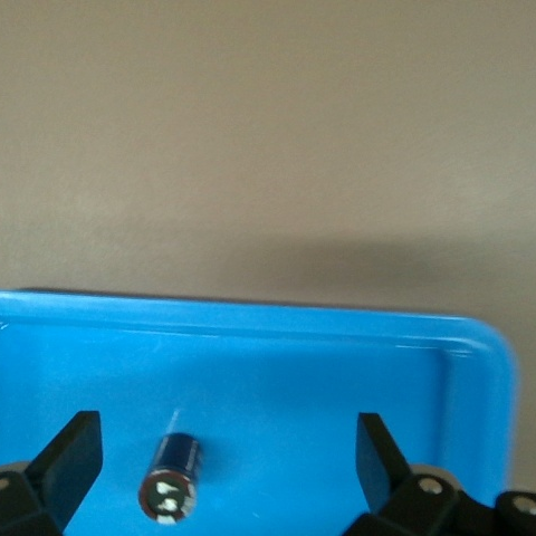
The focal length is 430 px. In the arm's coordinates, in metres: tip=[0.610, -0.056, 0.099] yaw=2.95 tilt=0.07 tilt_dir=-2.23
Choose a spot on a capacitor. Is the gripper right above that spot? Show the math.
Capacitor: at (166, 494)
Going straight down, the gripper lands at: (234, 368)
Offset right in the picture ~ -0.034 m
Offset up in the picture ~ -0.054 m
Picture right, in the arm's axes = (cos(yaw), sin(yaw)) = (cos(2.95), sin(2.95)) = (-0.982, 0.190)
Picture up, in the arm's axes = (-sin(yaw), cos(yaw)) = (-0.190, -0.982)
Move = offset right * picture right + offset up * picture up = -0.034 * (-0.982, 0.190) + (-0.054) * (-0.190, -0.982) = (0.044, 0.047) m
Goal = tip + move = (0.610, -0.056) + (0.044, 0.047) = (0.654, -0.009) m
Distance to move = sqrt(0.044**2 + 0.047**2) = 0.064 m
Lined up (within 0.02 m)? 0.064 >= 0.02, so no
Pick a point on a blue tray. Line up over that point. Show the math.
Blue tray: at (268, 382)
Going straight down, the gripper lands at: (234, 368)
Offset right in the picture ~ 0.021 m
Offset up in the picture ~ -0.009 m
Picture right, in the arm's axes = (cos(yaw), sin(yaw)) = (cos(2.95), sin(2.95)) = (-0.982, 0.190)
Picture up, in the arm's axes = (-sin(yaw), cos(yaw)) = (-0.190, -0.982)
Move = offset right * picture right + offset up * picture up = 0.021 * (-0.982, 0.190) + (-0.009) * (-0.190, -0.982) = (-0.019, 0.013) m
Goal = tip + move = (0.610, -0.056) + (-0.019, 0.013) = (0.591, -0.043) m
Distance to move = sqrt((-0.019)**2 + 0.013**2) = 0.023 m
Lined up already (within 0.02 m)? 0.023 >= 0.02, so no
